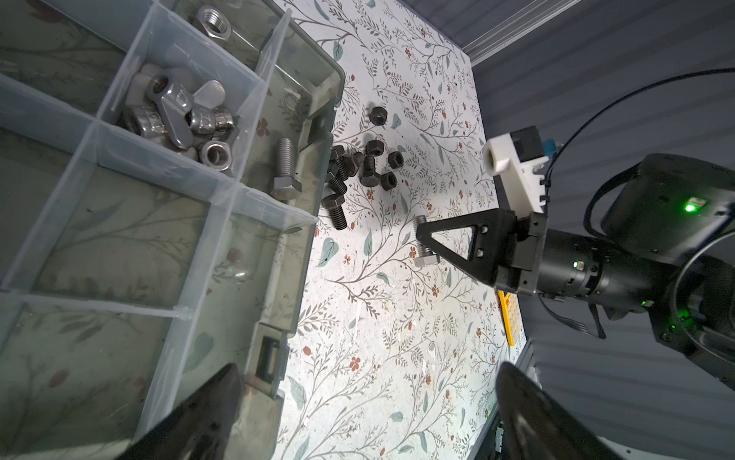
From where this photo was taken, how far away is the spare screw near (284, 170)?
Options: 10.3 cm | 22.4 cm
22.4 cm
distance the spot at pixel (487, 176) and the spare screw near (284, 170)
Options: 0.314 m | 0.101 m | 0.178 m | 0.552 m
0.552 m
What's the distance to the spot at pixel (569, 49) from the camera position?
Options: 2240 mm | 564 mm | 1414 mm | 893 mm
564 mm
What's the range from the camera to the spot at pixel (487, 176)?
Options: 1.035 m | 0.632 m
0.632 m
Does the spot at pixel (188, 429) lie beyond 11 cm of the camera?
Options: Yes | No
No
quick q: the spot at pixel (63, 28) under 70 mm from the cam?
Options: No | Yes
No
